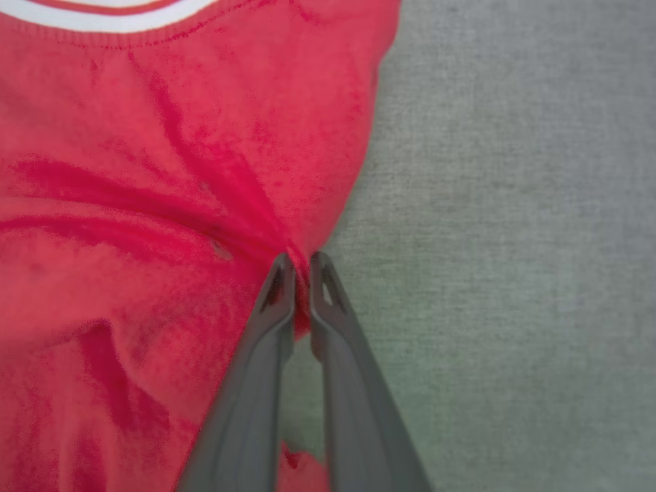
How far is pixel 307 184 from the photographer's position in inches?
4.37

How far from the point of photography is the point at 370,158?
0.122m

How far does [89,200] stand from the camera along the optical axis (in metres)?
0.112

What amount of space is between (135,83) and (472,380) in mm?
162

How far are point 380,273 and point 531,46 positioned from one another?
0.104 metres

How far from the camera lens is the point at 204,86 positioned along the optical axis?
0.385 feet

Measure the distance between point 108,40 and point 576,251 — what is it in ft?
0.617

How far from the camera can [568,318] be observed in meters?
0.122

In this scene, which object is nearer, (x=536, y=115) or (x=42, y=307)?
(x=42, y=307)

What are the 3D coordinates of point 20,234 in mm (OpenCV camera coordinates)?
(-113, -4, 111)

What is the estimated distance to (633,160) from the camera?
0.126m

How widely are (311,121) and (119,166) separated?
0.069 m

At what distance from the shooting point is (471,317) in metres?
0.122

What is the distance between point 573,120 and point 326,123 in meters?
0.092

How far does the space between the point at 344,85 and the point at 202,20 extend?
2.38 inches

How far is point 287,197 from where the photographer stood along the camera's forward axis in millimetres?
109

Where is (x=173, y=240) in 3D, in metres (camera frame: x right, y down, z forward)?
(-0.054, -0.002, 0.112)

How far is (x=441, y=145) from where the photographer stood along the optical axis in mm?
124

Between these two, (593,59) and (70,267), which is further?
(593,59)

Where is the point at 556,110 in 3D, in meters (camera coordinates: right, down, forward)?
(0.084, -0.050, 0.127)
